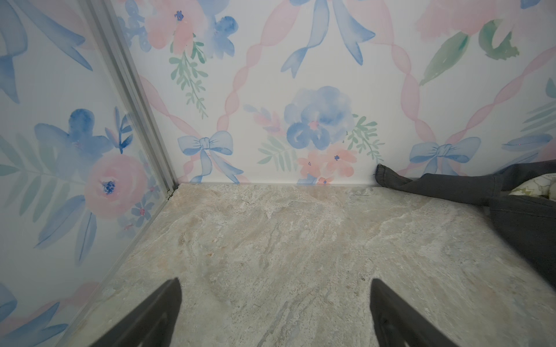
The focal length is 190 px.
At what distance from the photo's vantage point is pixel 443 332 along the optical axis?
248 millimetres

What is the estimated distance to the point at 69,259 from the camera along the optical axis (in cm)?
31.8

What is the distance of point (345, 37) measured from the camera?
1.168ft

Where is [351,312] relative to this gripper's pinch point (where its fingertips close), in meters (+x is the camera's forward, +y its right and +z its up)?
(0.177, 0.110, -0.124)

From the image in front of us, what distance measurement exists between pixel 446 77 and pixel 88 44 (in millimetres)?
664

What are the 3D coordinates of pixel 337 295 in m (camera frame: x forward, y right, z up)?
(0.288, 0.095, -0.164)

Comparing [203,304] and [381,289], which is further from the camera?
[203,304]

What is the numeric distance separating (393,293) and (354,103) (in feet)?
1.329

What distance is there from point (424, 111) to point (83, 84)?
65.5cm

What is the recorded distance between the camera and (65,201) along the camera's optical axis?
312mm

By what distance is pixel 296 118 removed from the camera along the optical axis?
0.441m

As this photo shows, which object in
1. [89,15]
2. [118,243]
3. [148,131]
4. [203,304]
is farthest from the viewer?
[148,131]

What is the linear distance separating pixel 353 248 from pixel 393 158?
9.96 inches

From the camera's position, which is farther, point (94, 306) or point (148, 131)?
point (148, 131)

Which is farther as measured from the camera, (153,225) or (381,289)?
(153,225)

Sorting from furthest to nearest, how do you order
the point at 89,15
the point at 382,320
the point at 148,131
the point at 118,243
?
1. the point at 148,131
2. the point at 118,243
3. the point at 89,15
4. the point at 382,320

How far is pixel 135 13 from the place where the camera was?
14.11 inches

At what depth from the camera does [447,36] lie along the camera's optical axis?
13.55 inches

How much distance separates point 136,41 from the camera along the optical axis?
383mm

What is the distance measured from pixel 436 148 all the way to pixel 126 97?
694mm

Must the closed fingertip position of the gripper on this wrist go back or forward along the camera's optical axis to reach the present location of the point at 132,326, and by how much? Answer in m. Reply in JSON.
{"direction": "back", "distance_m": 0.029}

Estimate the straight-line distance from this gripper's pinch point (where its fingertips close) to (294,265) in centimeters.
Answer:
25.3

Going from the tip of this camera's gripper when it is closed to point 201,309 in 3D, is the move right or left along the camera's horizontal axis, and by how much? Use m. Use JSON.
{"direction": "left", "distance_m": 0.104}

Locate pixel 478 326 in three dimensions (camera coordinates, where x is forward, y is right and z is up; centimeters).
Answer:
(25.1, 26.6, -17.9)

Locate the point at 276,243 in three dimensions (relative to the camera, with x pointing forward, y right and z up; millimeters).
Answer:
(366, 5, -115)

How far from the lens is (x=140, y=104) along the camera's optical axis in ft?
1.390

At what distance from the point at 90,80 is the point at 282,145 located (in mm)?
385
